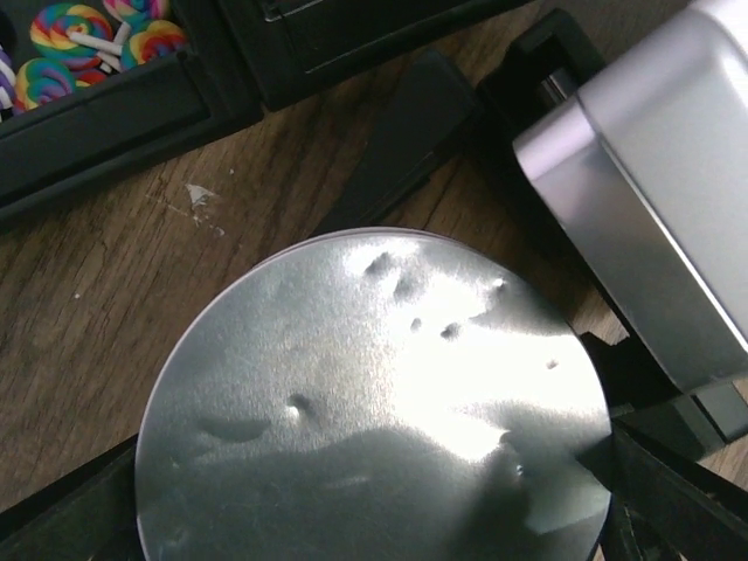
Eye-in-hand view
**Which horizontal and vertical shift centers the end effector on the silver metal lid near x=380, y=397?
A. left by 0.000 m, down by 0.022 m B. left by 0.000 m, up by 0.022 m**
B. left by 0.000 m, up by 0.022 m

